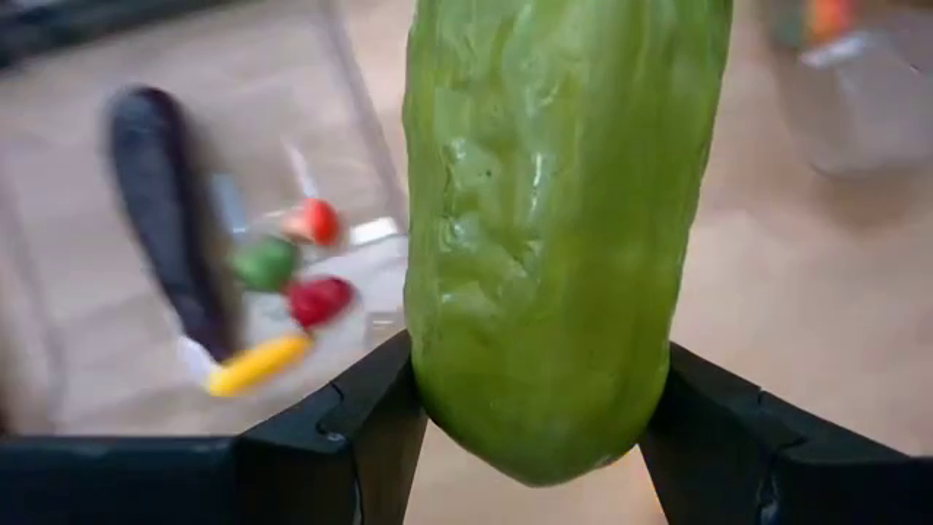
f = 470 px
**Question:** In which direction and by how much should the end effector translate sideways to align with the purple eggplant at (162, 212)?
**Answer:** 7.2 in left.

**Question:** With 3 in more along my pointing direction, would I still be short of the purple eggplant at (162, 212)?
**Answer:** Yep.

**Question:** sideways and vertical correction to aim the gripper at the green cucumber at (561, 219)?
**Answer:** 0.1 in right, then 1.6 in up.

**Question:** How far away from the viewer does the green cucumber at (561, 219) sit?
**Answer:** Approximately 2.5 in.

